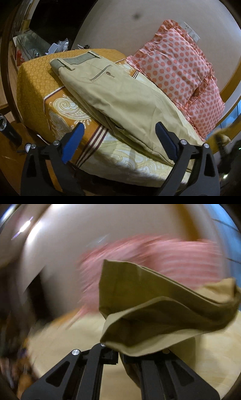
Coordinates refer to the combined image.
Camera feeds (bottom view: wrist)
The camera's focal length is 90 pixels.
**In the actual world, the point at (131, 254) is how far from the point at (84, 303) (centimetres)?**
43.4 centimetres

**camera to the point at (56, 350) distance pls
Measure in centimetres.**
24.5 centimetres

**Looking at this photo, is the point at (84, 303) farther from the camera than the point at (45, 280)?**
no

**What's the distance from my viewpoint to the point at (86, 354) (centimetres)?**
7.1 centimetres

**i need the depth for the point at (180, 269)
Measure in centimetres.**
32.9 centimetres

